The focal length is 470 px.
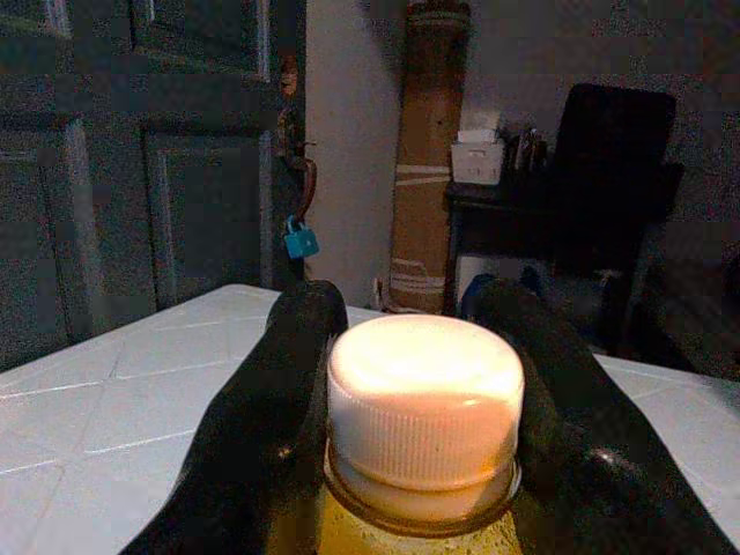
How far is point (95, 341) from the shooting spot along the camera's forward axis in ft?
1.650

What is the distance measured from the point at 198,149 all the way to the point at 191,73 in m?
0.096

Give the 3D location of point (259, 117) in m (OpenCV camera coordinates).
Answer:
(-0.175, -0.245, 0.752)

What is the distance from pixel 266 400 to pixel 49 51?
20.50 inches

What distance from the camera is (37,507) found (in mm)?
289

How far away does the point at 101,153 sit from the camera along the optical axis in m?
0.502

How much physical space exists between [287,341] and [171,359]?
454mm

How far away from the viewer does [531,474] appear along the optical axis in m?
0.064

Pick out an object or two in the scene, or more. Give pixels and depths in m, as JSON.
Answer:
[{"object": "bottle", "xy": [422, 463], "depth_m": 0.060}]

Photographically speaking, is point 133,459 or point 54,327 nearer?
point 133,459

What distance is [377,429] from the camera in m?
0.061

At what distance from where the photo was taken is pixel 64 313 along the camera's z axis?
489mm

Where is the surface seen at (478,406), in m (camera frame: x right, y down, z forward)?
(0.014, 0.018, 0.060)

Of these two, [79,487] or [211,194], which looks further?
[211,194]

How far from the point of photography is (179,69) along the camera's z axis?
1.918ft

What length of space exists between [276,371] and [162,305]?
1.979 feet

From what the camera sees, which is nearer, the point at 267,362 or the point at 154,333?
the point at 267,362

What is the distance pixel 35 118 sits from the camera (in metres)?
0.436
